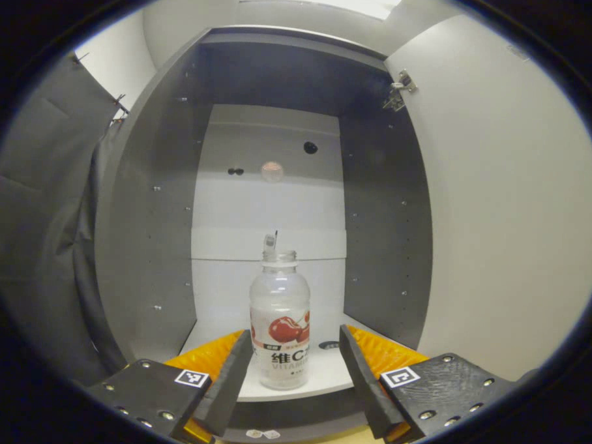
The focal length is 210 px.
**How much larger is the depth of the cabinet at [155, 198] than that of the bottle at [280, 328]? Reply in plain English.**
By about 0.038m.

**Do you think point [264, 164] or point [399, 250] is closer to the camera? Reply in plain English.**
Point [399, 250], I think.

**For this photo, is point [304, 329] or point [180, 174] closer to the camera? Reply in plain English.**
Going with point [304, 329].

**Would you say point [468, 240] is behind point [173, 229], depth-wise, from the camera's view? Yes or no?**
No

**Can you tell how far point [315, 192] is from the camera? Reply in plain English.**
I'd estimate 0.514m.

